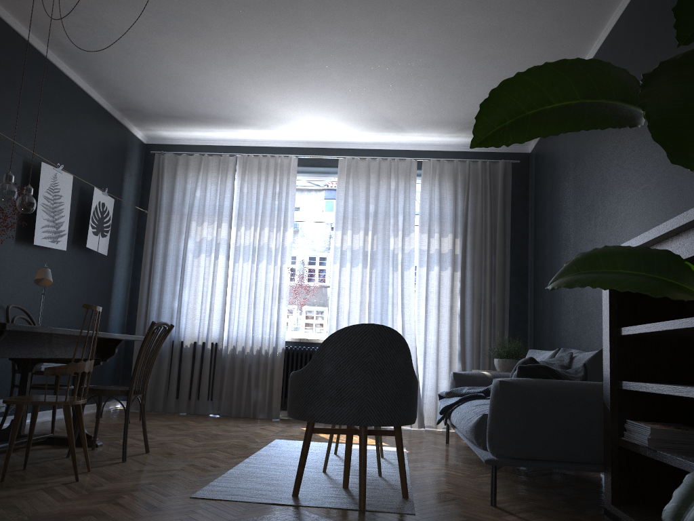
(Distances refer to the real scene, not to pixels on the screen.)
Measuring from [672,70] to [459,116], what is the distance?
5.36m

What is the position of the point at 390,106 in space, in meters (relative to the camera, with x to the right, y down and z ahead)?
(0.40, -1.53, 5.63)

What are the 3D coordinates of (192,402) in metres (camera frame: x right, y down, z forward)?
(-1.58, 1.36, 6.18)

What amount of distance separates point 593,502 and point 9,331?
302cm

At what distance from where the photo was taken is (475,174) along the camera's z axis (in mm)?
6322

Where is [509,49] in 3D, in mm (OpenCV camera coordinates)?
(1222, -1650, 4507)

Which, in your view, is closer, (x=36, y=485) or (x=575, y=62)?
(x=575, y=62)

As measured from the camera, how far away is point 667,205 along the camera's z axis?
3.11 meters

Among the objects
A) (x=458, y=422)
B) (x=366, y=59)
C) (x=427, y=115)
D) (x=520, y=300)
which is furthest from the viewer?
(x=520, y=300)

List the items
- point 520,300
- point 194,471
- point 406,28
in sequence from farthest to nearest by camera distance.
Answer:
point 520,300
point 406,28
point 194,471

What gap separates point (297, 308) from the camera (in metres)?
6.46

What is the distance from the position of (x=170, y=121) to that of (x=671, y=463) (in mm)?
5598

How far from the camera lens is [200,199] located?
6.50 metres

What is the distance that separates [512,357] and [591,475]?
1.51m

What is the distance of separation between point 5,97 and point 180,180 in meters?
2.27

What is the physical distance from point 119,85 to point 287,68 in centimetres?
165

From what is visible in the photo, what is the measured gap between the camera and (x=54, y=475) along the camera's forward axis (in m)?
2.97

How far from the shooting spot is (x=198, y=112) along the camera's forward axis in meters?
6.02

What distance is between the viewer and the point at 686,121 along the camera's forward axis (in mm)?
678

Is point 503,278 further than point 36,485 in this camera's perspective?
Yes

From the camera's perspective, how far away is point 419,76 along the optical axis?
5011mm

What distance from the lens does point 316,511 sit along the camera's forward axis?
2561 millimetres

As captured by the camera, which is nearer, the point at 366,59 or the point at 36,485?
the point at 36,485
